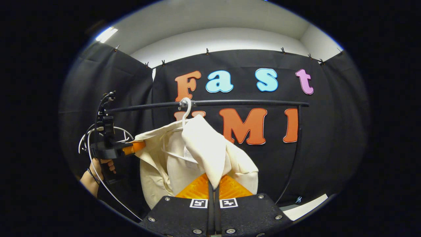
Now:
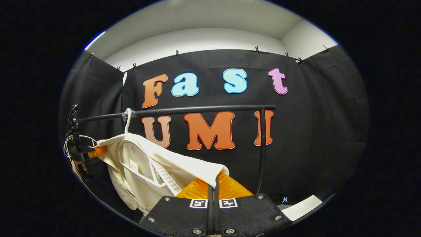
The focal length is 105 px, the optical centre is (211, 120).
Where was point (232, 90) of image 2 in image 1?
[264, 89]
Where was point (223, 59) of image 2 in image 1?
[253, 58]
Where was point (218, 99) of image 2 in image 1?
[252, 96]
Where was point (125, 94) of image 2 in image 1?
[156, 89]
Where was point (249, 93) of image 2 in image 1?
[280, 92]
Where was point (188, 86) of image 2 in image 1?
[222, 83]
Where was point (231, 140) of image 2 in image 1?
[262, 135]
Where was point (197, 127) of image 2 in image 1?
[231, 122]
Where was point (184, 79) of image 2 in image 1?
[218, 76]
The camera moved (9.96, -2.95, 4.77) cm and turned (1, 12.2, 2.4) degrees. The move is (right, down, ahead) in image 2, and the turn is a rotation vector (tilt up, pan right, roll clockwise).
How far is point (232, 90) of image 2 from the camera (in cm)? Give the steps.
In image 1: (264, 89)
Lens distortion: too large to triangulate
Depth: about 82.5 cm
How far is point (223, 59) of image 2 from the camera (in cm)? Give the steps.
In image 1: (253, 58)
Lens distortion: too large to triangulate
Depth: about 86.6 cm
